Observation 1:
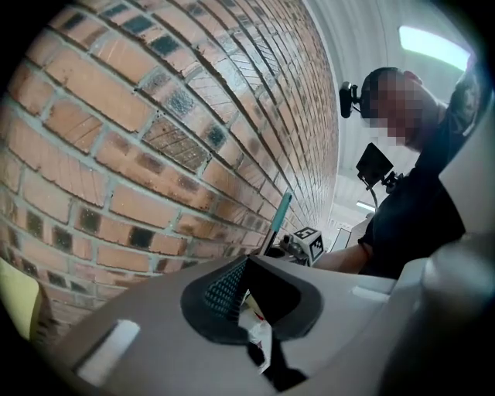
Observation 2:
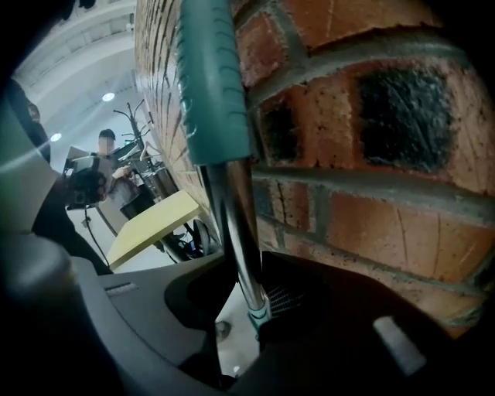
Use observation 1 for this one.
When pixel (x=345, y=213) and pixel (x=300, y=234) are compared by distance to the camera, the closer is pixel (x=300, y=234).
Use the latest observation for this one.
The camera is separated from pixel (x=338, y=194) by 6 cm.
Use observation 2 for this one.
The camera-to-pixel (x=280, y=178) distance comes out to 9 cm.
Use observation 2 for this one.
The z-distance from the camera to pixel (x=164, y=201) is 85 cm.
